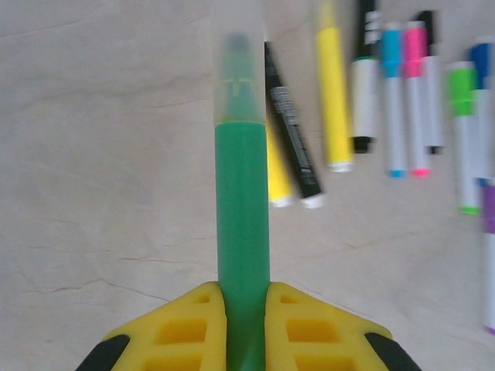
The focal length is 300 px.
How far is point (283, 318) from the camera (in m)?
0.068
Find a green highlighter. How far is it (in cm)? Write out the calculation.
Position in the image: (461, 71)
Edges: (461, 62), (467, 213)
Span in pixels = sqrt((467 - 461)**2 + (213 - 62)**2) = 151 px
Real span ~ 11.4 cm
Distance from the camera = focal length * real span / span in pixels = 300 * 11.4 / 151 = 22.6 cm
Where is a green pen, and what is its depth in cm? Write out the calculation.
Position in the image: (243, 243)
Edges: (216, 186), (267, 184)
Span in pixels = sqrt((267 - 216)**2 + (186 - 184)**2) = 51 px
Real span ~ 1.4 cm
Distance from the camera = focal length * real span / span in pixels = 300 * 1.4 / 51 = 8.2 cm
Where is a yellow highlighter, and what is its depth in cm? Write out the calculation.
Position in the image: (330, 58)
Edges: (320, 87), (345, 85)
Span in pixels = sqrt((345 - 320)**2 + (87 - 85)**2) = 25 px
Real span ~ 1.7 cm
Distance from the camera = focal length * real span / span in pixels = 300 * 1.7 / 25 = 20.4 cm
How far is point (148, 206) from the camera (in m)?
0.193
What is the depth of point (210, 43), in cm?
20.7
